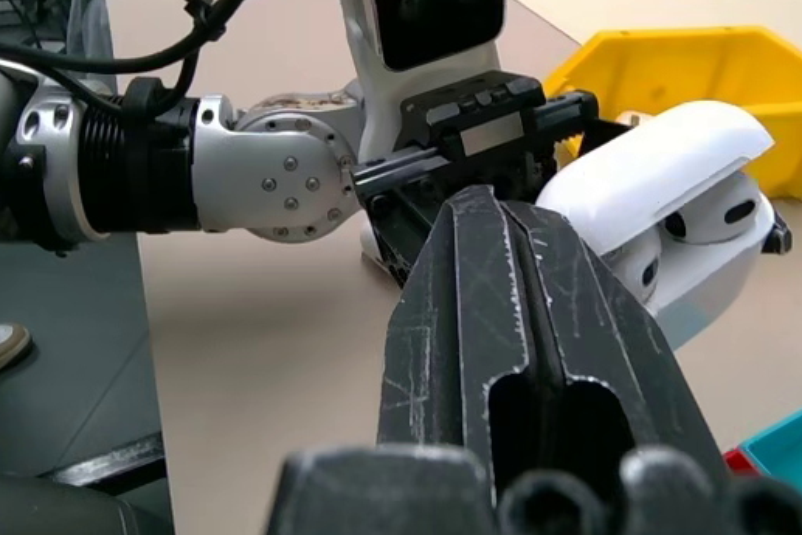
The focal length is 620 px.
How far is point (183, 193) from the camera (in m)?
0.24
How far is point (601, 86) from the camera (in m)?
0.42
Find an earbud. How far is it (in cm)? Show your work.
Pixel: (717, 216)
Opposite edges: (679, 241), (758, 189)
Apparent size = sqrt((758 - 679)^2 + (241 - 189)^2) = 95 px
Actual size ≈ 1.9 cm
Distance = focal length * actual size / apparent size = 620 * 1.9 / 95 = 12.4 cm
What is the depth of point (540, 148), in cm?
18.7
